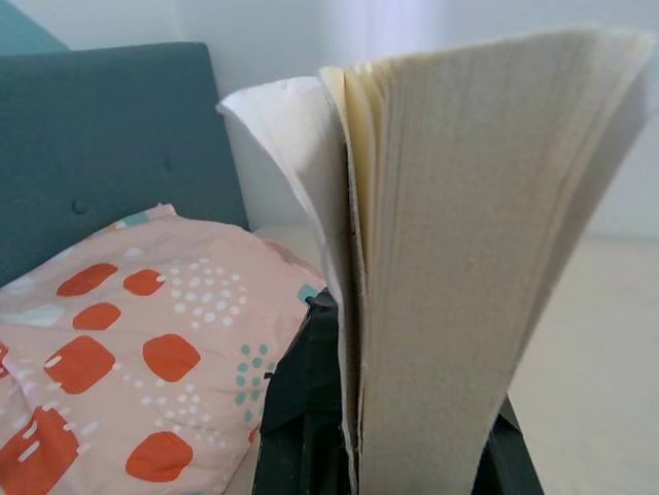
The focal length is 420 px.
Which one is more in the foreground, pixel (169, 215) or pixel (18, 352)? Pixel (18, 352)
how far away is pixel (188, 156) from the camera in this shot 842 millimetres
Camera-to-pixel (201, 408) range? 464 millimetres
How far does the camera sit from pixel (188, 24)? 891 millimetres
